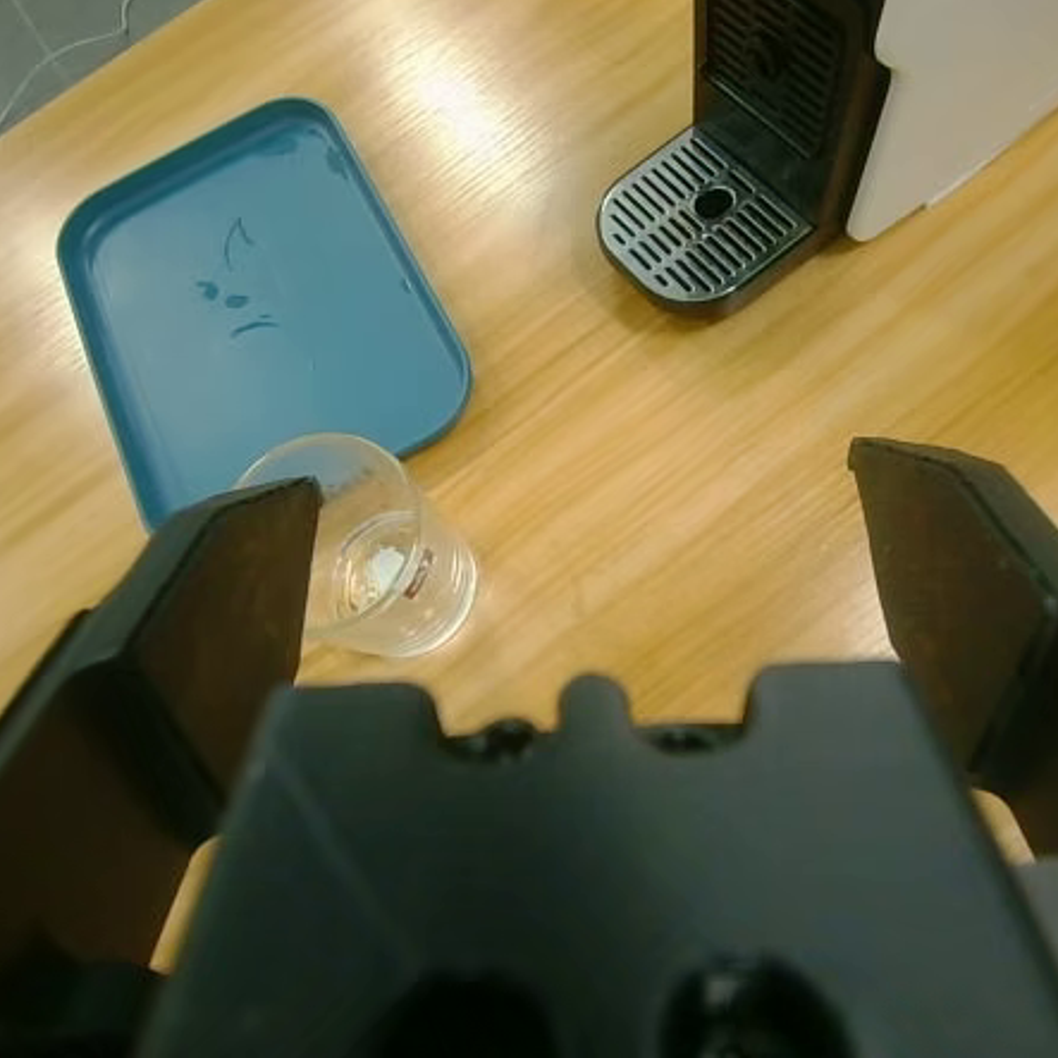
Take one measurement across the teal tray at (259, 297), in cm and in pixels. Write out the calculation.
Physical size ≈ 17.6 cm
Edge pixels: (90, 360), (412, 254)
Size in pixels = √((412 − 90)² + (360 − 254)²) = 339 px
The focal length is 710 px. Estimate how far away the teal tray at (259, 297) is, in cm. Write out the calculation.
Depth = focal length × physical size / size in pixels = 710 × 17.6 / 339 = 36.9 cm
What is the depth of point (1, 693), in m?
0.324
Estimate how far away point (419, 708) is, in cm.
5.7
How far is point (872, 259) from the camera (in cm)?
33.6
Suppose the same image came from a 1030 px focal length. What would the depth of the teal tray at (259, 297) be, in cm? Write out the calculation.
Depth = focal length × physical size / size in pixels = 1030 × 17.6 / 339 = 53.5 cm
